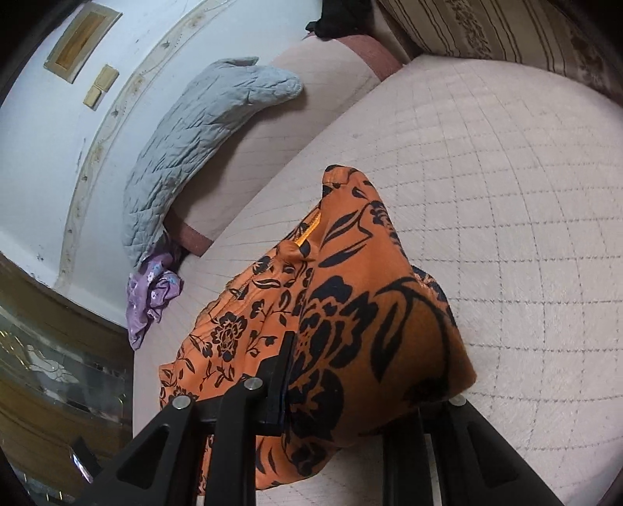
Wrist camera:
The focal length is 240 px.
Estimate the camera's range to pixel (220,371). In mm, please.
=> 268 mm
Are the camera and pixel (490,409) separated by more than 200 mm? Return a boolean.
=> false
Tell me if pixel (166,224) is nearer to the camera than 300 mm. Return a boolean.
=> false
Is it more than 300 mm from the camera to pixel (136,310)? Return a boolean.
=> true
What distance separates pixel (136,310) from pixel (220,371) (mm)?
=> 609 mm
